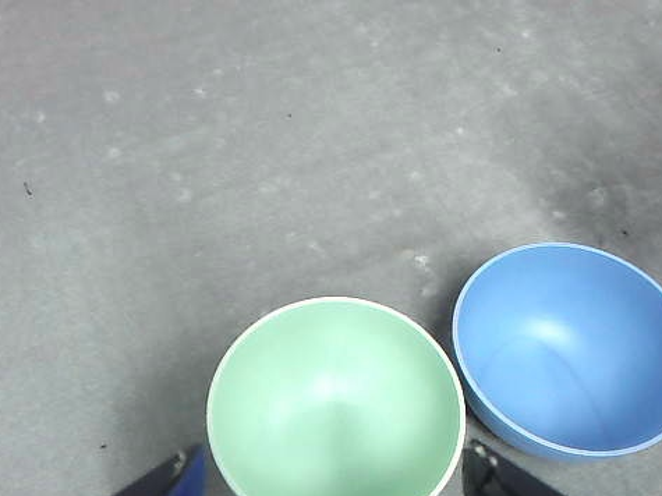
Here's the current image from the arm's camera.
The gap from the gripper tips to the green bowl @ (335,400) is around 12.2 inches.
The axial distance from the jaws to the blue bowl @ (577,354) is 12.3 inches.
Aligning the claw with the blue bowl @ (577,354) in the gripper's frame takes 6.9 inches right and 4.1 inches down.
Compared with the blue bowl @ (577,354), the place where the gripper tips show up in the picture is lower.
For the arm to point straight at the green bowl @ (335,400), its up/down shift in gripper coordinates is 4.9 inches down.
